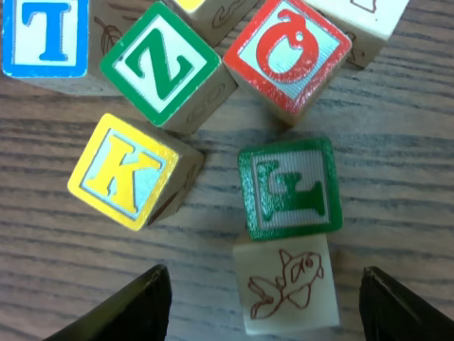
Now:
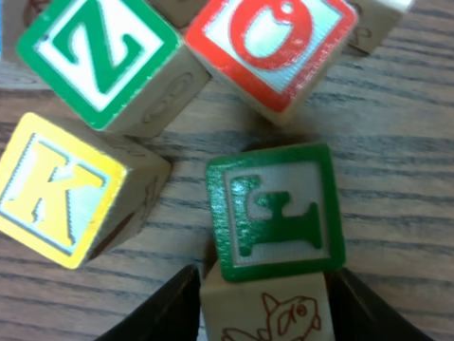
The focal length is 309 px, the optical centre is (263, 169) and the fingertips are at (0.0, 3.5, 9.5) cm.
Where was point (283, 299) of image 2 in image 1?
[295, 254]
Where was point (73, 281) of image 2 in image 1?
[123, 251]
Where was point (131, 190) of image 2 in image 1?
[179, 173]
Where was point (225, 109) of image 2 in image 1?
[248, 112]
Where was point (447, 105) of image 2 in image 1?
[428, 110]
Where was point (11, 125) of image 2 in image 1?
[77, 124]
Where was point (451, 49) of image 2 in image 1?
[431, 65]
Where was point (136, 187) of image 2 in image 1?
[182, 171]
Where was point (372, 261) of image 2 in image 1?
[367, 236]
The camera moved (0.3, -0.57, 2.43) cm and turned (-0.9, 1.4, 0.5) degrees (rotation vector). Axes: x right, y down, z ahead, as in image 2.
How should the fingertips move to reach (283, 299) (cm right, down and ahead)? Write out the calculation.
Match in image 1: (295, 254)
Lens distortion: small
With the camera's turn undone = (295, 254) rotated by (0.9, -1.4, -0.5) degrees = (288, 248)
Shift in y = 248 − 299 = -51 px
Pixels from centre = 248 − 169 = 79 px
Depth = (focal length × move down − pixels from centre × move ahead) ÷ shift = (309 × (-0.57) − 79 × 2.43) ÷ (-51) = (-176.13 − 191.97) ÷ (-51) = -368.1 ÷ (-51) = 7.2 cm
Right of the camera = (x − centre x) × depth ÷ focal length = (283 − 263) × 7.2 ÷ 309 = 0.5 cm
Down from the camera = (y − centre y) × depth ÷ focal length = (299 − 169) × 7.2 ÷ 309 = 3.0 cm
From the fingertips = (right, down, depth) − fingertips = (0.5, 3.0, 7.2) − (0.0, 3.5, 9.5) = (0.5, -0.5, -2.3) cm
Would the fingertips close on that exact spot? maybe
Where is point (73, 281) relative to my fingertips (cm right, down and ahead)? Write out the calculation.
Match in image 1: (123, 251)
Lens distortion: small
With the camera's turn undone = (123, 251) rotated by (0.9, -1.4, -0.5) degrees = (115, 248)
Shift in x = 115 − 73 = 42 px
Pixels from centre = 115 − 263 = -148 px
Depth = (focal length × move right − pixels from centre × move ahead) ÷ shift = (309 × 0.3 − (-148) × 2.43) ÷ 42 = (92.7 − (-359.64)) ÷ 42 = 452.34 ÷ 42 = 10.8 cm
Right of the camera = (x − centre x) × depth ÷ focal length = (73 − 263) × 10.8 ÷ 309 = -6.6 cm
Down from the camera = (y − centre y) × depth ÷ focal length = (281 − 169) × 10.8 ÷ 309 = 3.9 cm
From the fingertips = (right, down, depth) − fingertips = (-6.6, 3.9, 10.8) − (0.0, 3.5, 9.5) = (-6.6, 0.4, 1.3) cm
Would the fingertips close on that exact spot? no
